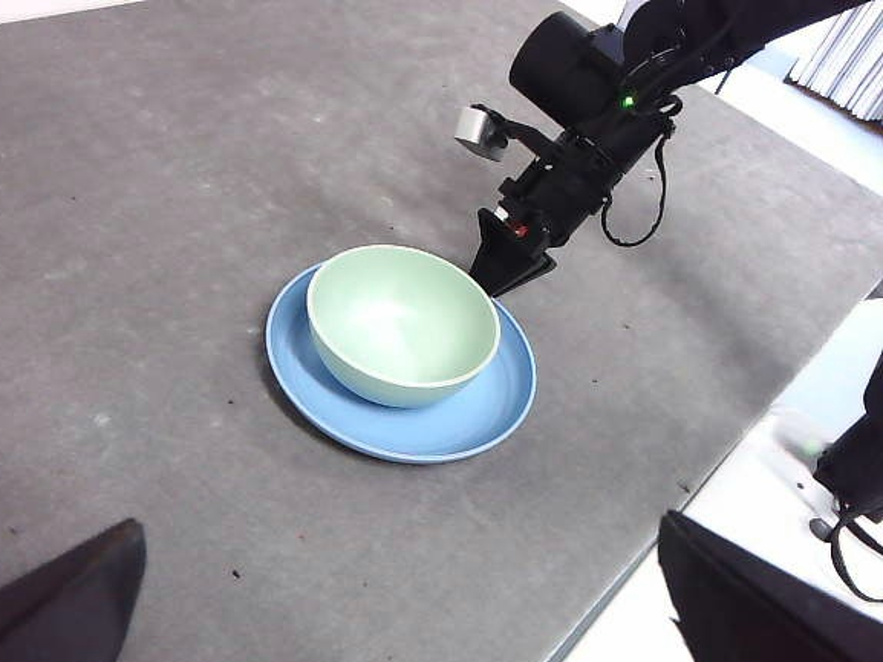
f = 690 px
the bowl at (403,324) forward offset from the jaw tips along the tool axis - 418 mm
the plate at (409,439) depth along approach from the jaw tips - 321 mm
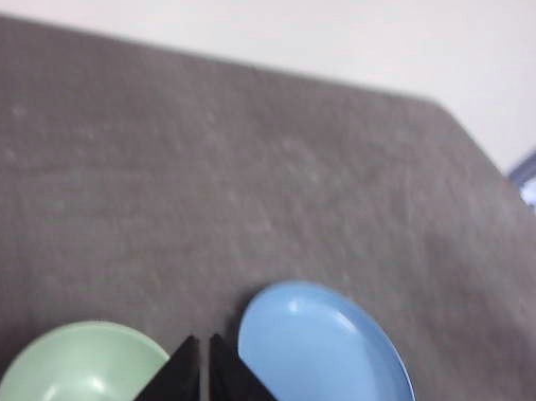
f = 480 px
the blue plate at (335,366) forward offset from the jaw tips along the tool axis - 319 mm
the green bowl at (70,395) depth along approach from the jaw tips - 205 mm
